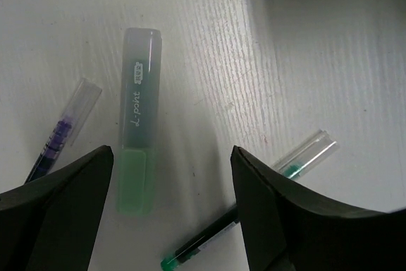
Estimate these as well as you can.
Question: Tell me if the teal highlighter at (139,118) is wider than 1.1 centimetres. (yes/no)
Answer: yes

Question: Sanity check: how long is the teal highlighter at (139,118) really, in cm? Number only.
Answer: 12.1

